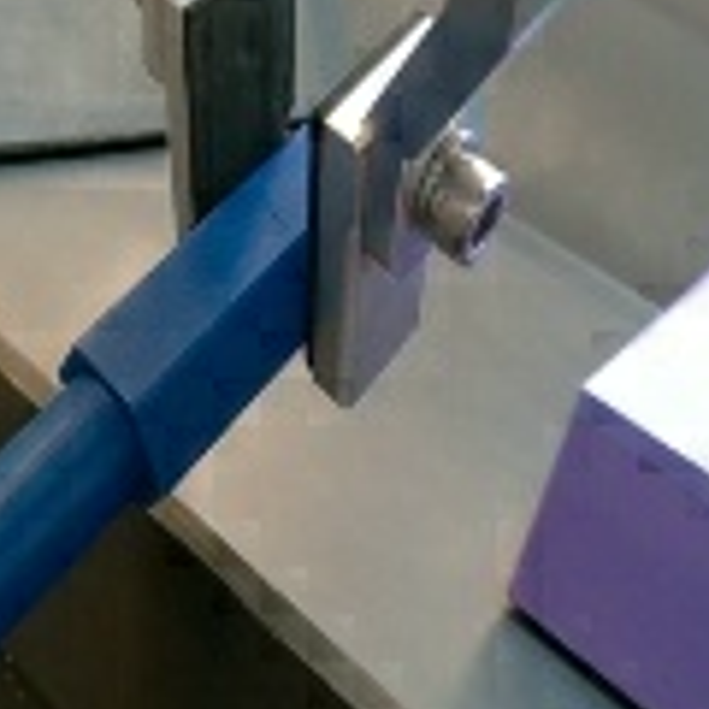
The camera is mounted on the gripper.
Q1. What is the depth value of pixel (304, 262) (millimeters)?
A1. 137 mm

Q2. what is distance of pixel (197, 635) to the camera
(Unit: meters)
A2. 0.143 m

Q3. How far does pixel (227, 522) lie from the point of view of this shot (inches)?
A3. 9.5 in

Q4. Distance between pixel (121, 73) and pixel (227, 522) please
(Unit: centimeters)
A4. 23.5 cm

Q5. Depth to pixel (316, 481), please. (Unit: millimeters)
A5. 273 mm

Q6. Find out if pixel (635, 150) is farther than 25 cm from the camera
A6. Yes

